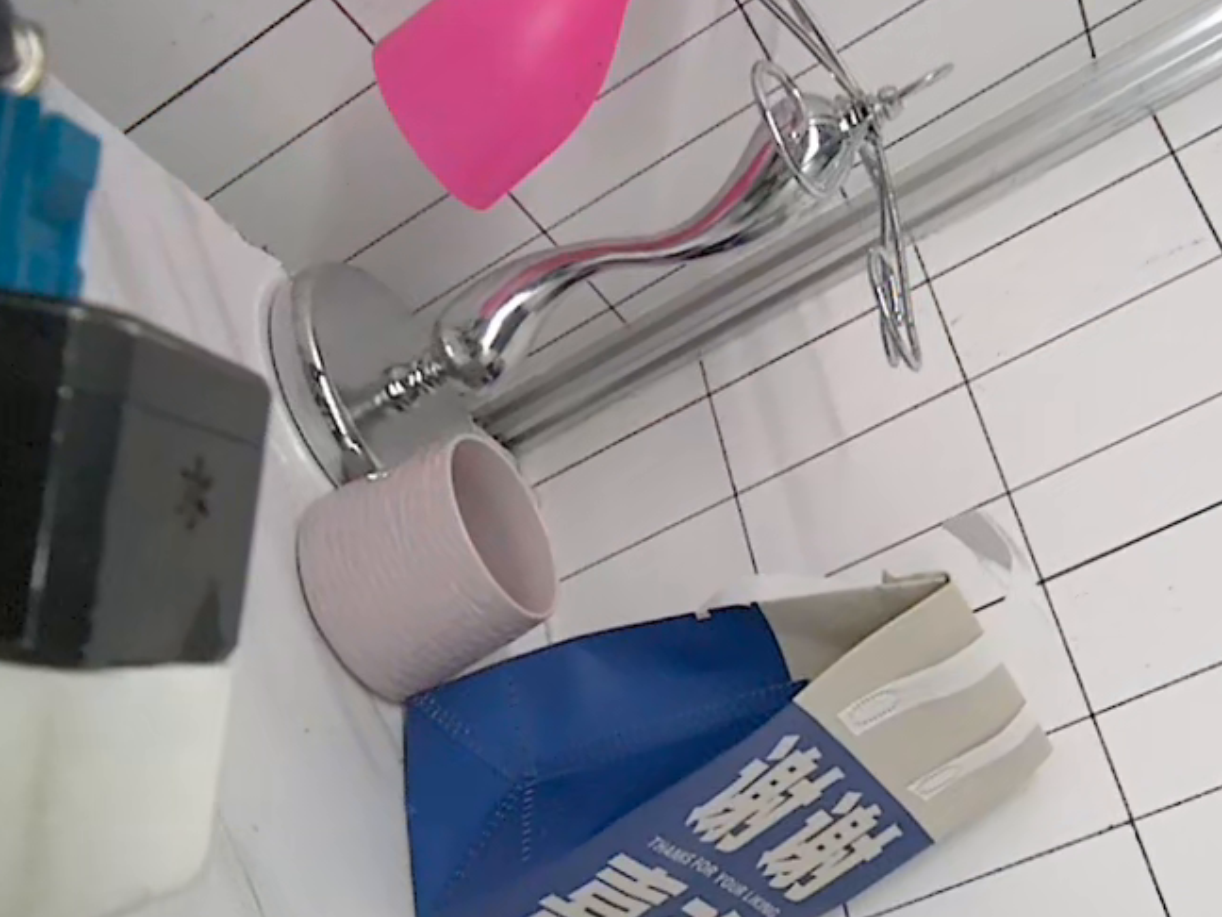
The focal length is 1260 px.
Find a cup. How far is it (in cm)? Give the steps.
Pixel: (421, 546)
Edge pixels: (313, 619), (539, 516)
Size in the image = √((539 − 313)² + (619 − 516)²) = 248 px
Real size ≈ 12.0 cm
Depth = focal length × real size / size in the image = 1260 × 12.0 / 248 = 61.0 cm
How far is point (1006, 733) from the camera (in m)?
0.62
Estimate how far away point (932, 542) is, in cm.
75.5
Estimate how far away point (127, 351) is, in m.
0.09
